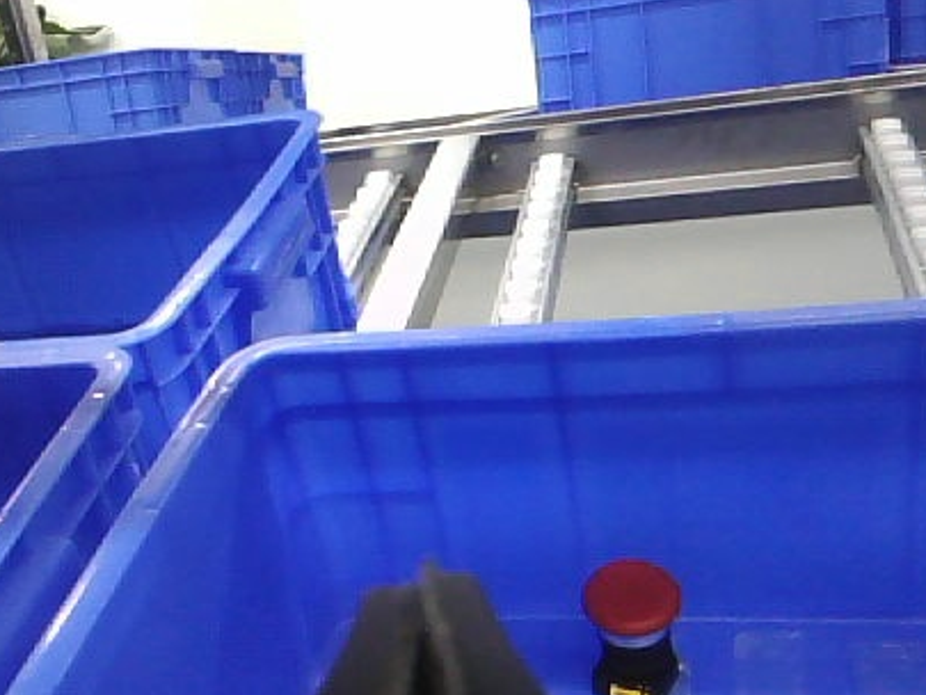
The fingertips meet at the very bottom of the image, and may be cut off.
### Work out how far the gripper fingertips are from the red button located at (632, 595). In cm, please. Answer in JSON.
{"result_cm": 34.0}

